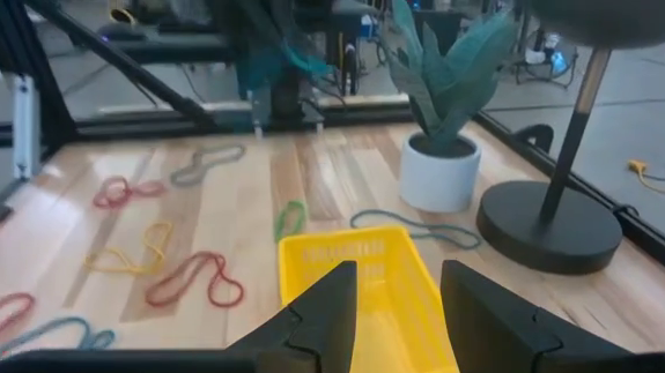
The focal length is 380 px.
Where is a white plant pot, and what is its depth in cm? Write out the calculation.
Location: (436, 178)
Edges: (401, 169), (476, 177)
Apparent size = sqrt((476 - 401)^2 + (177 - 169)^2) = 75 px
Physical size ≈ 9.2 cm
Distance = focal length * physical size / apparent size = 380 * 9.2 / 75 = 46.6 cm
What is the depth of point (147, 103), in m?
0.711
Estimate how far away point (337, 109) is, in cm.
73.0
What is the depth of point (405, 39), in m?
0.437
